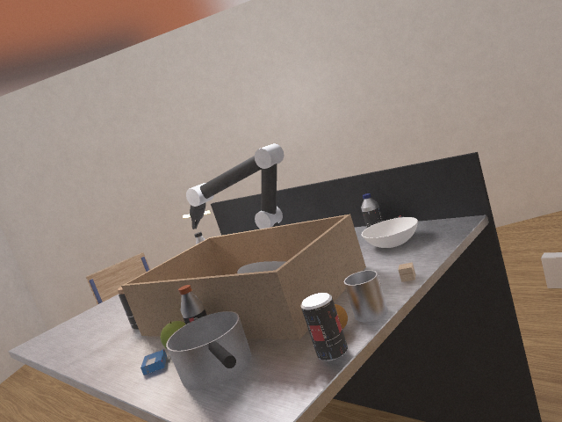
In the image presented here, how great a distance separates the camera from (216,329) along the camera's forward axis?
1080mm

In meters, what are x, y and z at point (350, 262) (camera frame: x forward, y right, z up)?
(1.252, 0.199, -0.147)

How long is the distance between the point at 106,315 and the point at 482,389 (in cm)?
146.8

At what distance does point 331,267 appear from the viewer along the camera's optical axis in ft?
3.824

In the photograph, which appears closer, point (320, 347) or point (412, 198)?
point (320, 347)

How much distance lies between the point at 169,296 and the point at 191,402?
383 millimetres

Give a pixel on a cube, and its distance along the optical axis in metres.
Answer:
[407,272], 1.122 metres

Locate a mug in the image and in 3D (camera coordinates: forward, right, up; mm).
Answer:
(366, 295), at (972, 190, -188)

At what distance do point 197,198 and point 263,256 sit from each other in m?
0.520

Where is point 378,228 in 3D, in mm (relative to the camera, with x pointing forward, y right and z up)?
(1528, 339, -60)

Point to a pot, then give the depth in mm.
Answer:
[201,360], 916 mm

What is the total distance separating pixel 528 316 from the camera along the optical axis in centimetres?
242.3

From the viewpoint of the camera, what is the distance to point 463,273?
5.102 ft

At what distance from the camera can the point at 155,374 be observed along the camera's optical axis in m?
1.077

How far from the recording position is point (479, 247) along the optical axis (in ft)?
4.861

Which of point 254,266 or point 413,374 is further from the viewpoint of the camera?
point 413,374

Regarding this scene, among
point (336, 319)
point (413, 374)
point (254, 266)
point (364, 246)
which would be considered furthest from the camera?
point (413, 374)

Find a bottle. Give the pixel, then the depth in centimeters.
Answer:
(371, 211), 162.6 centimeters

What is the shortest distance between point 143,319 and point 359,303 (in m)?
0.695

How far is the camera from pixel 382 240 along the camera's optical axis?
1373 mm

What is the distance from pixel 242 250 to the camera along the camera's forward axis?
1564 millimetres
